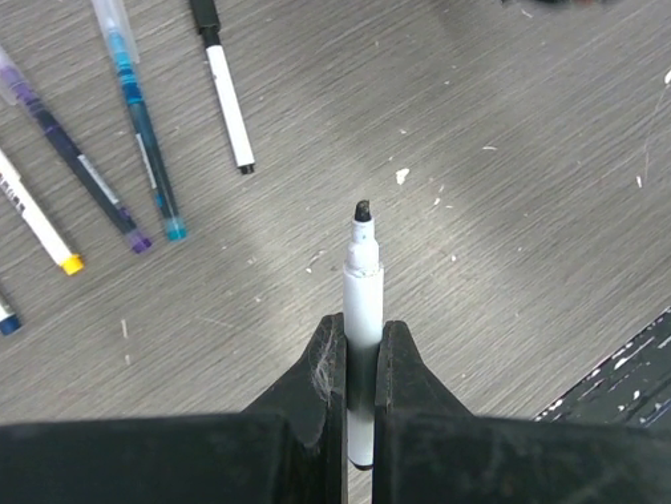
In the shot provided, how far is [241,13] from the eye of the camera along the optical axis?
0.302 m

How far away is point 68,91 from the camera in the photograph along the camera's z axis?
0.283 meters

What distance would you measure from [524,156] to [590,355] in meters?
0.150

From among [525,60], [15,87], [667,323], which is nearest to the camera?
[15,87]

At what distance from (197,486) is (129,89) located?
286 mm

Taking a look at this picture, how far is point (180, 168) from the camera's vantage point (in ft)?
0.971

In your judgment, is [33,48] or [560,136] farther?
[560,136]

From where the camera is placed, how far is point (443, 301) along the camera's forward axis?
333mm

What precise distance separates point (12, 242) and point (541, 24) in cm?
34.8

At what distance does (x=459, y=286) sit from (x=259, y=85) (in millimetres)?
174

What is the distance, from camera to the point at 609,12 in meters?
0.359

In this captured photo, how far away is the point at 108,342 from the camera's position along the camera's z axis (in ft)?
0.947

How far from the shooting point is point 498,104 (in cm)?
34.1

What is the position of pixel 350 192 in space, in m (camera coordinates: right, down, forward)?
(0.009, -0.036, 0.318)

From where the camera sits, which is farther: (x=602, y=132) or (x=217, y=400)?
(x=602, y=132)

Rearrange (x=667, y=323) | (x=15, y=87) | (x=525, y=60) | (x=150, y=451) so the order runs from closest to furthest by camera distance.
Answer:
(x=150, y=451)
(x=15, y=87)
(x=525, y=60)
(x=667, y=323)

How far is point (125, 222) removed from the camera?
0.928ft

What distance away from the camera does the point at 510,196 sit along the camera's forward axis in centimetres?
34.4

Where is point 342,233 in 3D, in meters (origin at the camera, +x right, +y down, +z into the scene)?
(0.004, -0.011, 0.318)

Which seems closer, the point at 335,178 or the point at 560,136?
the point at 335,178

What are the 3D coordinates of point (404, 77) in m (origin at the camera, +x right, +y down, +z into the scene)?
(0.043, -0.109, 0.326)

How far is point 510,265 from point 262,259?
165 millimetres

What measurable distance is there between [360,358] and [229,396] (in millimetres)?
202
